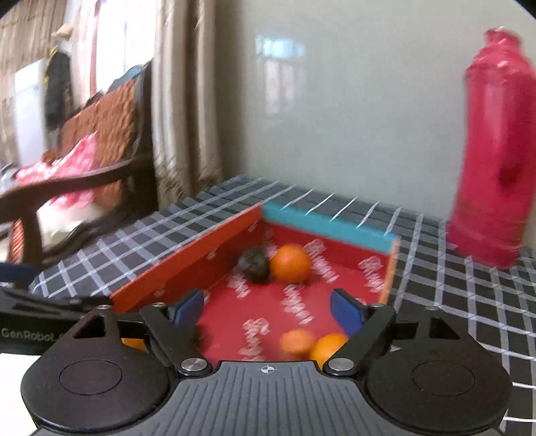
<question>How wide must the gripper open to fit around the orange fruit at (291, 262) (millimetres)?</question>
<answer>roughly 42 mm</answer>
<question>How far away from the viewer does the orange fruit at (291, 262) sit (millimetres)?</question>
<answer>Estimated at 247 mm.</answer>
